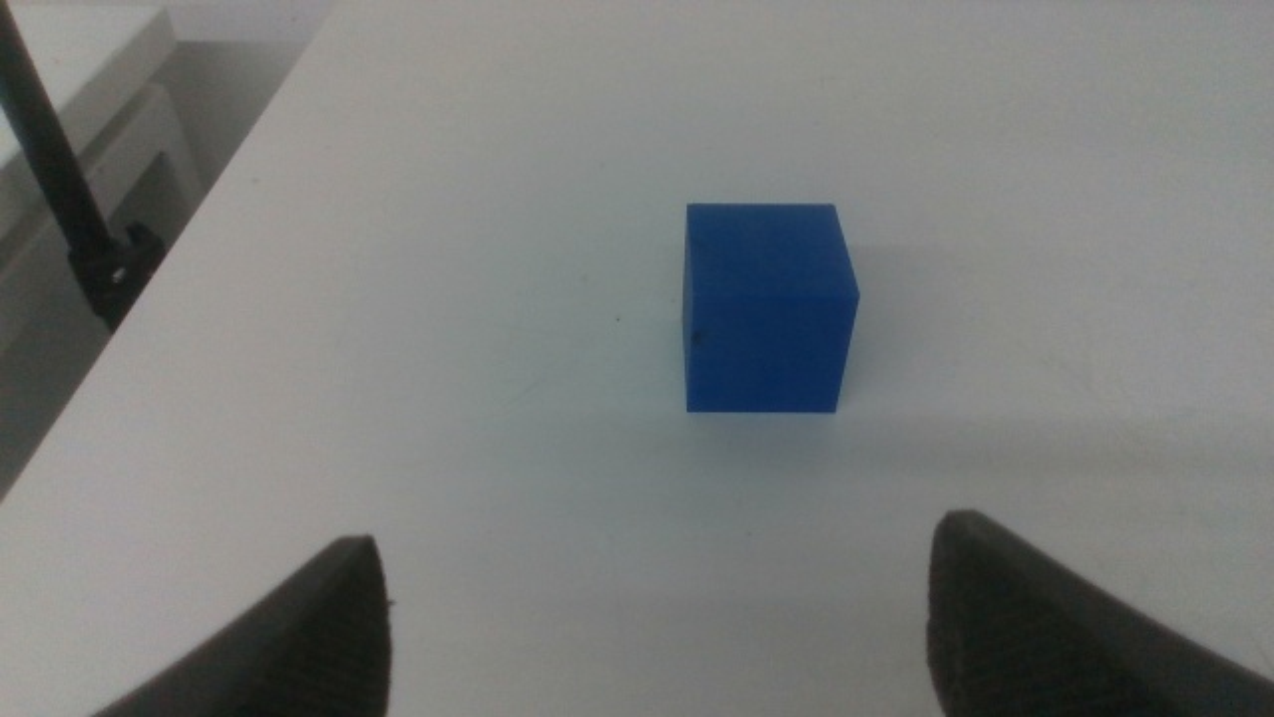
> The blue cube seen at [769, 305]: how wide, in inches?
approx. 1.9 inches
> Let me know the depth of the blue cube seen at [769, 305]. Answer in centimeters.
approx. 25.7 centimeters
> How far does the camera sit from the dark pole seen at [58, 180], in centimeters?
approx. 42.5 centimeters
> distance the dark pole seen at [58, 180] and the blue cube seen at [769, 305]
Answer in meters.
approx. 0.361 meters
